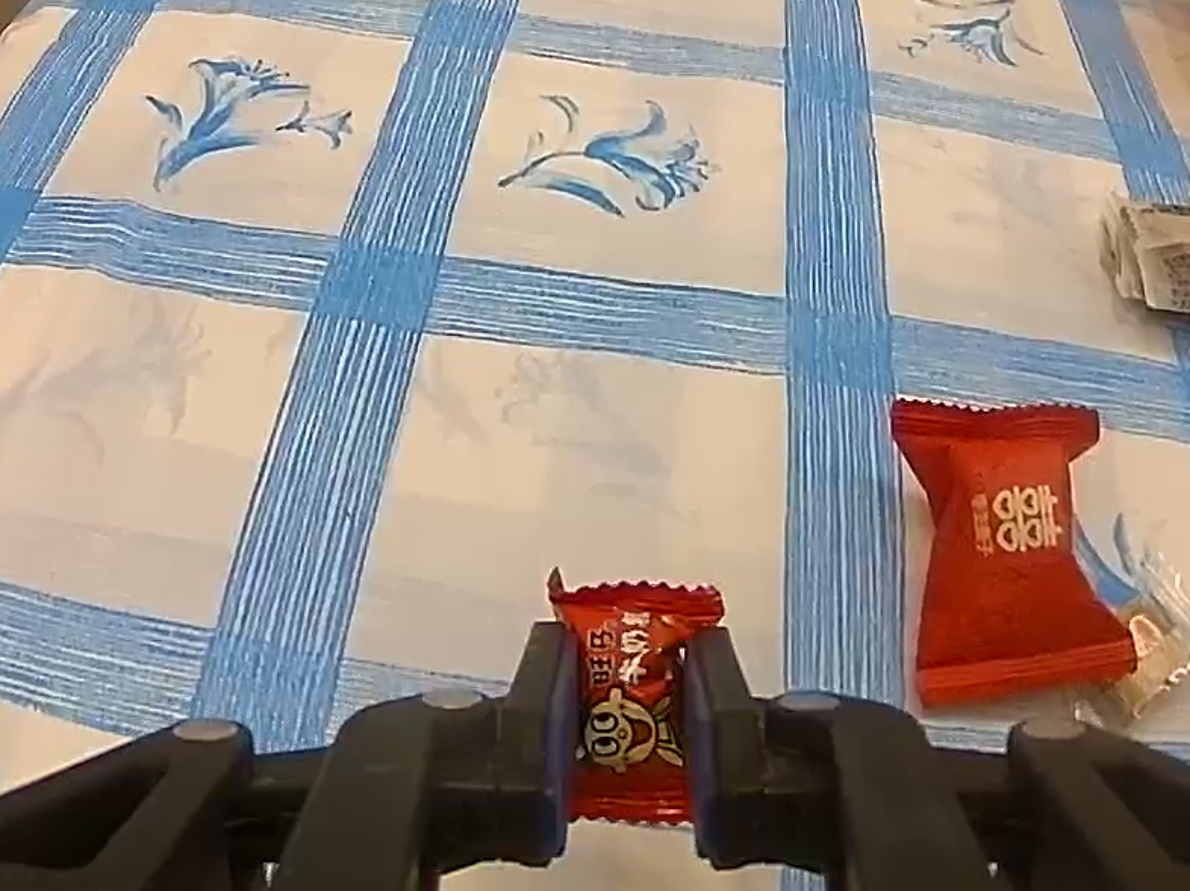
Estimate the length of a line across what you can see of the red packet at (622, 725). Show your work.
Physical size: about 3.0 cm
Endpoints: (612, 820), (637, 585)
Size in the image = sqrt((637 - 612)^2 + (820 - 585)^2) = 236 px
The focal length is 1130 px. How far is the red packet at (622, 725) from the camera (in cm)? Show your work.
Distance = focal length * physical size / size in the image = 1130 * 3.0 / 236 = 14.4 cm
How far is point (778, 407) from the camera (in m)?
0.273
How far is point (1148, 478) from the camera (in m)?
0.275
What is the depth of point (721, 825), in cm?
9.4
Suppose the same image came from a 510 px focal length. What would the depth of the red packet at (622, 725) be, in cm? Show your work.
Distance = focal length * physical size / size in the image = 510 * 3.0 / 236 = 6.5 cm
